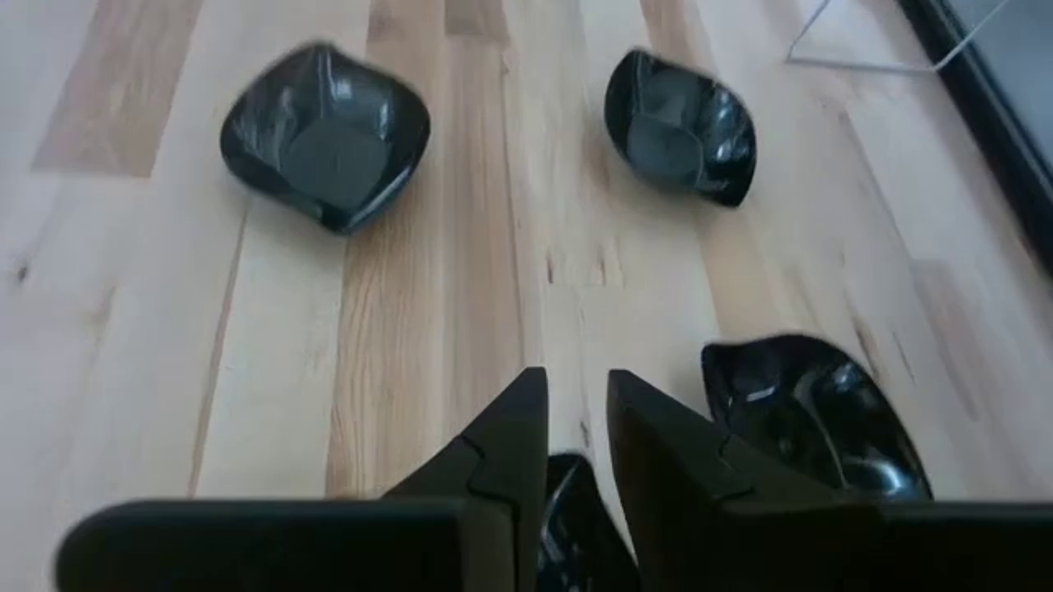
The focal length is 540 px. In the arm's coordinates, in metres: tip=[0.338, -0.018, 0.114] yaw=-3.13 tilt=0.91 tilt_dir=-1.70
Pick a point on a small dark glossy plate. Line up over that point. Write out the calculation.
Small dark glossy plate: pixel (579, 504)
Where the gripper would land: (497, 498)
Offset right in the picture ≈ 0.027 m
Offset up in the picture ≈ -0.005 m
Picture right, in the arm's axes = (cos(yaw), sin(yaw)) = (cos(-3.13), sin(-3.13)) = (-1.000, -0.012)
Picture up, in the arm's axes = (-sin(yaw), cos(yaw)) = (0.012, -1.000)
Move = offset right × picture right + offset up × picture up = 0.027 × (-1.000, -0.012) + (-0.005) × (0.012, -1.000) = (-0.027, 0.005) m
New position = tip + move = (0.338, -0.018) + (-0.027, 0.005) = (0.311, -0.013) m
Length of the move = √((-0.027)² + 0.005²) = 0.027 m
Lined up before the move (within 0.02 m)? 0.027 ≥ 0.02, so no
